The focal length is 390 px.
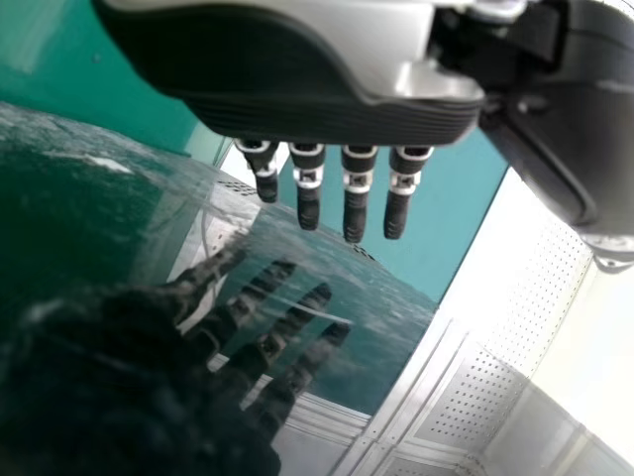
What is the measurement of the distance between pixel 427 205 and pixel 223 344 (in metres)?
0.684

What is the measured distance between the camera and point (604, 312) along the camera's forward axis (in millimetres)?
683

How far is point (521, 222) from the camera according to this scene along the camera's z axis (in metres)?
0.742

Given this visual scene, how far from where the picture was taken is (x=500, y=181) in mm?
737

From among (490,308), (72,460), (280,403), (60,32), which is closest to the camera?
(72,460)

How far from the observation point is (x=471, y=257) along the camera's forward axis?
72.4cm

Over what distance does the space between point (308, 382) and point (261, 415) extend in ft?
0.061

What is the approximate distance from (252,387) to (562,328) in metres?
0.895

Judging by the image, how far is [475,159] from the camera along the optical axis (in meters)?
0.725

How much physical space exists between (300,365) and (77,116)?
8.65 inches

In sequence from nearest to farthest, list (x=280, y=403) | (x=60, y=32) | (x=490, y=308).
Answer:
(x=280, y=403)
(x=60, y=32)
(x=490, y=308)

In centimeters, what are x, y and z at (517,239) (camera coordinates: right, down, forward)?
(39.1, 2.4, 74.0)

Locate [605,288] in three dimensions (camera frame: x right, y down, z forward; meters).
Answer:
(0.609, 0.131, 0.712)

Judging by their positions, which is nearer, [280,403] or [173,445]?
[173,445]

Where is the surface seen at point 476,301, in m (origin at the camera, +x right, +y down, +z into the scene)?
(0.297, 0.146, 0.725)

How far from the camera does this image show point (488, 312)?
0.728 m

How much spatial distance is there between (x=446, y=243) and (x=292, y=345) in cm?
68.1

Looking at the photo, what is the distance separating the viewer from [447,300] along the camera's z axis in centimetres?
72.1

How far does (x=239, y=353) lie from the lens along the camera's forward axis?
0.065m

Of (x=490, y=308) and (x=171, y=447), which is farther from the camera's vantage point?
(x=490, y=308)

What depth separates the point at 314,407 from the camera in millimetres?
61

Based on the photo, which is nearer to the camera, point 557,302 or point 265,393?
point 265,393

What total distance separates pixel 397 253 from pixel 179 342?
0.669 m
